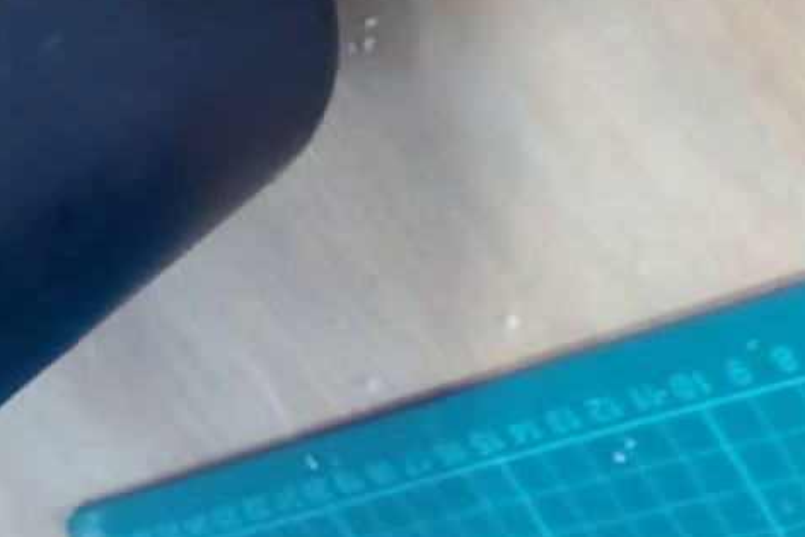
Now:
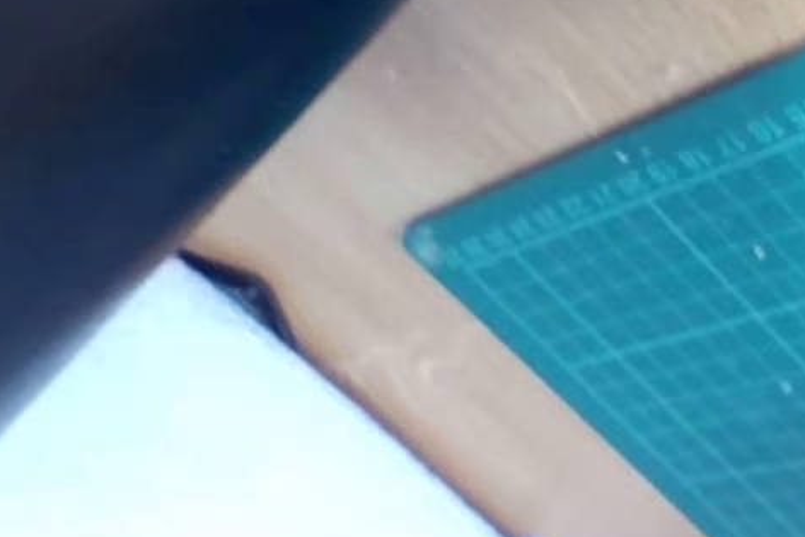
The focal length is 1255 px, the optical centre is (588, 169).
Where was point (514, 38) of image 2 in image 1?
[224, 332]
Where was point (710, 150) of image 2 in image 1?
[397, 466]
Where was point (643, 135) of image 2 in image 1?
[336, 443]
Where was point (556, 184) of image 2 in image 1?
[242, 483]
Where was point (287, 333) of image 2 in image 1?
out of view
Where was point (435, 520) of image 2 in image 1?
out of view
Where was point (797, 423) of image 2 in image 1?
out of view
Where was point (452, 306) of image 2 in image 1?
out of view
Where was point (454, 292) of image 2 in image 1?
out of view
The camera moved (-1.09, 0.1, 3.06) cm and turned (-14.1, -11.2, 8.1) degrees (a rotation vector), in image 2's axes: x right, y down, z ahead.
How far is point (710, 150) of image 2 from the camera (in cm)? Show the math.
In image 1: (397, 466)
Lens distortion: small
Corrected for the turn = (397, 466) rotated by (14.1, 11.2, -8.1) degrees = (667, 157)
Parallax in x = 667 − 710 = -43 px
Pixels from centre = 667 − 588 = 79 px
Depth = (focal length × move right − pixels from centre × move ahead) / parallax = (1255 × (-1.09) − 79 × 3.06) / (-43) = (-1367.95 − 241.74) / (-43) = -1609.69 / (-43) = 37.4 cm
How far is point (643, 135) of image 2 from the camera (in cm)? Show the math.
In image 1: (336, 443)
Lens distortion: small
Corrected for the turn = (336, 443) rotated by (14.1, 11.2, -8.1) degrees = (606, 142)
Parallax in x = 606 − 643 = -37 px
Pixels from centre = 606 − 588 = 18 px
Depth = (focal length × move right − pixels from centre × move ahead) / parallax = (1255 × (-1.09) − 18 × 3.06) / (-37) = (-1367.95 − 55.08) / (-37) = -1423.03 / (-37) = 38.5 cm
